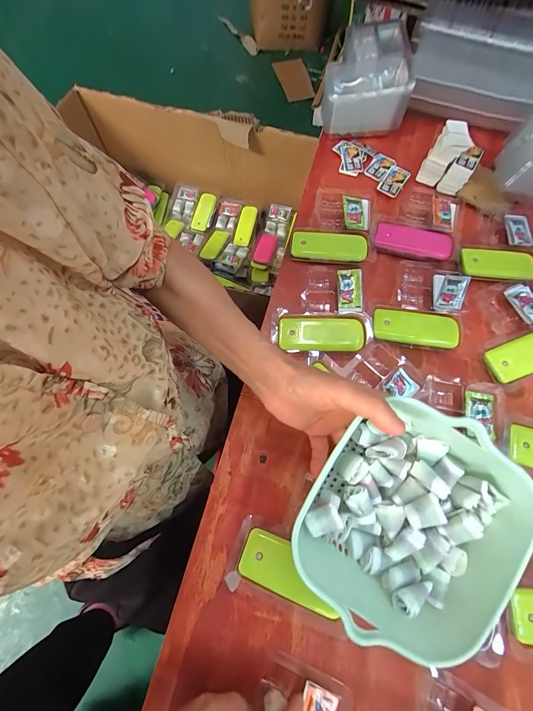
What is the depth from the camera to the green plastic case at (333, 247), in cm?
41.7
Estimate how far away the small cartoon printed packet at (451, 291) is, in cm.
39.1
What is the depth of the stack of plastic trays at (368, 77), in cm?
47.4
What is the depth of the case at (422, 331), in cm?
37.8
